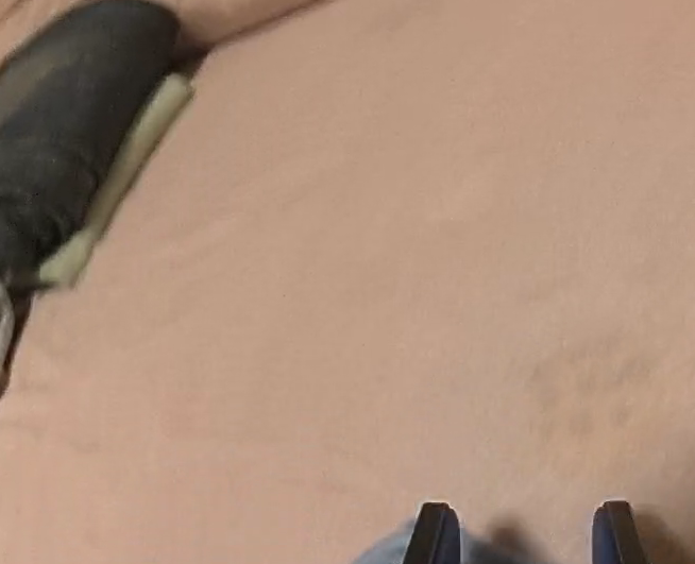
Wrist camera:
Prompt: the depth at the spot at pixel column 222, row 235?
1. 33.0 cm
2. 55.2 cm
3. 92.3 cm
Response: 1. 33.0 cm

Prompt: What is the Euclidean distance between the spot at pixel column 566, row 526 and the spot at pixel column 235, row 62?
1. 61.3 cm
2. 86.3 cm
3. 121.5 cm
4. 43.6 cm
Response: 4. 43.6 cm

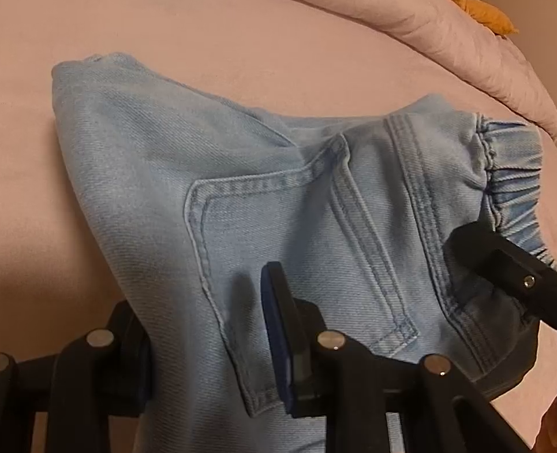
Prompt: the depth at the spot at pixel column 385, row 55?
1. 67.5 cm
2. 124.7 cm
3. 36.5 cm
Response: 3. 36.5 cm

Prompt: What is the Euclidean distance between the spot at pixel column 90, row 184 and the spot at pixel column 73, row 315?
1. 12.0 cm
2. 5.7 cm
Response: 2. 5.7 cm

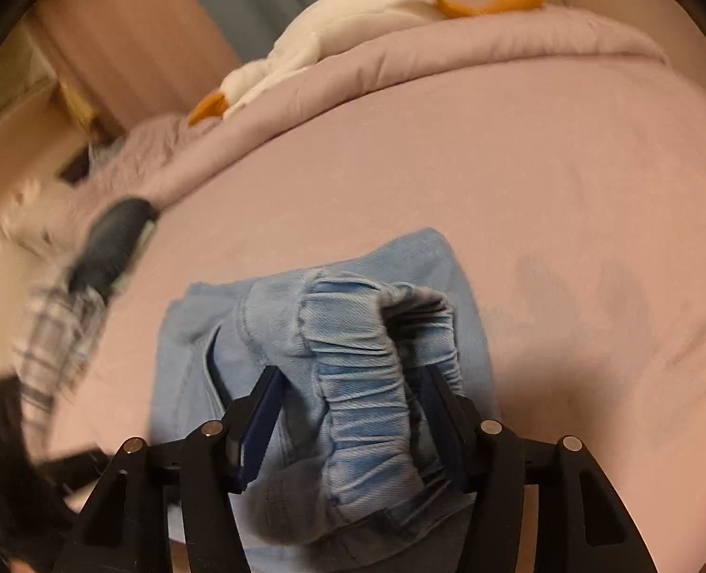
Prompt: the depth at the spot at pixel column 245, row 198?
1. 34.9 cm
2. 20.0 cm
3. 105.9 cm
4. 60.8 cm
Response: 1. 34.9 cm

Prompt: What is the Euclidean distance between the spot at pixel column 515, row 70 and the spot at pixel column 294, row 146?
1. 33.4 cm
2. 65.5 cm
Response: 1. 33.4 cm

